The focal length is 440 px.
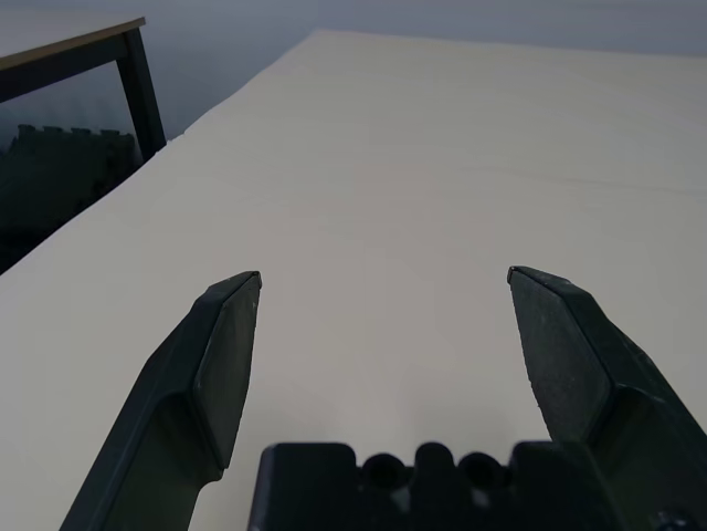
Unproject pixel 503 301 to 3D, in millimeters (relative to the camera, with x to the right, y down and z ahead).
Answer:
(87, 20, 255)

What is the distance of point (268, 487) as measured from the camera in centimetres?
5.8

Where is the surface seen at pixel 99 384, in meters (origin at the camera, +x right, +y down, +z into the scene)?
(-0.118, 0.054, 0.201)

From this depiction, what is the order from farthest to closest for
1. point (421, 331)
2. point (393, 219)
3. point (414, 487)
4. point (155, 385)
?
point (393, 219) → point (421, 331) → point (155, 385) → point (414, 487)

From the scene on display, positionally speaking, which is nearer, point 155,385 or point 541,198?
point 155,385

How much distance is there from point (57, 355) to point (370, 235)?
0.635 ft

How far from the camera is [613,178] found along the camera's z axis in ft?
1.293

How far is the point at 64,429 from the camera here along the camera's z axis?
0.183 meters

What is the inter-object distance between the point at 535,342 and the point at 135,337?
197mm

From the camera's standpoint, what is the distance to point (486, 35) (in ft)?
2.486

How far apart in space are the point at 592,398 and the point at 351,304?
174mm

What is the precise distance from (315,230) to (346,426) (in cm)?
15.4

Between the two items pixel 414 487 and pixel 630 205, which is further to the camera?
pixel 630 205

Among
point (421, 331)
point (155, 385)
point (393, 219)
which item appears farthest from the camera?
point (393, 219)

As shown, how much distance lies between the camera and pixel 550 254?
0.974ft

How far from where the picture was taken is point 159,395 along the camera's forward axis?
8.0cm

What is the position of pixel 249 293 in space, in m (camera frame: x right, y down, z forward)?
(-0.028, 0.007, 0.118)

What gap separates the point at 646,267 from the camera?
0.959ft

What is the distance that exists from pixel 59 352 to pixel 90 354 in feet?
0.054

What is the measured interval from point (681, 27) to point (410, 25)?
42.7 cm

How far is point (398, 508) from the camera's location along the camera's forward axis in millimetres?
56

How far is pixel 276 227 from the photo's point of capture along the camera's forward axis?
1.013 ft

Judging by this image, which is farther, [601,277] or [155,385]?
[601,277]
